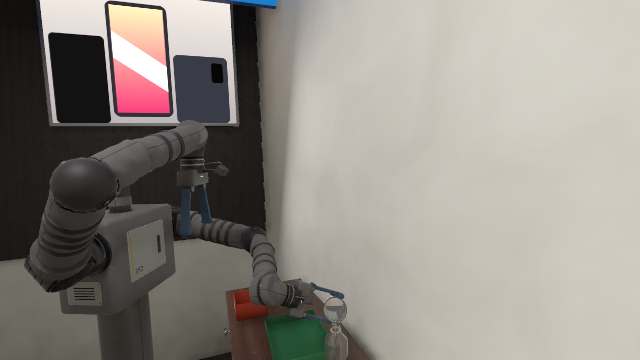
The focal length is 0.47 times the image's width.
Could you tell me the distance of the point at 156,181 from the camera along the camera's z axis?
206.2cm

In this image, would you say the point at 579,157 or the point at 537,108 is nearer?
the point at 579,157

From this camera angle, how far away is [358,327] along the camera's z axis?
1.10 metres

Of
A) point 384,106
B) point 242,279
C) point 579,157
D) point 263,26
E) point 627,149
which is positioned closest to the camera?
point 627,149

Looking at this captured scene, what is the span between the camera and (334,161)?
1189mm

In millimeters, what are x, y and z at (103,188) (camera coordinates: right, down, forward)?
(-385, 15, 549)

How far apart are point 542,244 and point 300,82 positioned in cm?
121.5

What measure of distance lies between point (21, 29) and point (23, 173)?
2.718 ft

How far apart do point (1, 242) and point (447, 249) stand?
96.00 inches

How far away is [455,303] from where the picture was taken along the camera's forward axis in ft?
2.22

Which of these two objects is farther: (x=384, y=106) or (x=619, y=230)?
(x=384, y=106)

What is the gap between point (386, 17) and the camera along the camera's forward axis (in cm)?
83.6

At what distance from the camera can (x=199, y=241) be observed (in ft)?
7.21

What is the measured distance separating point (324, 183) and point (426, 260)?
616mm

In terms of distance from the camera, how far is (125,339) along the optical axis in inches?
38.79

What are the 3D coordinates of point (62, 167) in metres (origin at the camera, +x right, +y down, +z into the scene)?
(-0.442, -0.021, 0.530)

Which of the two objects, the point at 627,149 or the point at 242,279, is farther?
the point at 242,279

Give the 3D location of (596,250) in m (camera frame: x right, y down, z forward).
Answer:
(0.389, 0.099, 0.434)

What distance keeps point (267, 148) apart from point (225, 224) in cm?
104.3

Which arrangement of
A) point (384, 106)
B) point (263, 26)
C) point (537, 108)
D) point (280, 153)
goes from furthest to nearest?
1. point (263, 26)
2. point (280, 153)
3. point (384, 106)
4. point (537, 108)

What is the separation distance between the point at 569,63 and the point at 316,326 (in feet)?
3.66

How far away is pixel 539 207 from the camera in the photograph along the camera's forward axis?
0.50 metres

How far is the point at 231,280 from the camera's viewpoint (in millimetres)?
2292
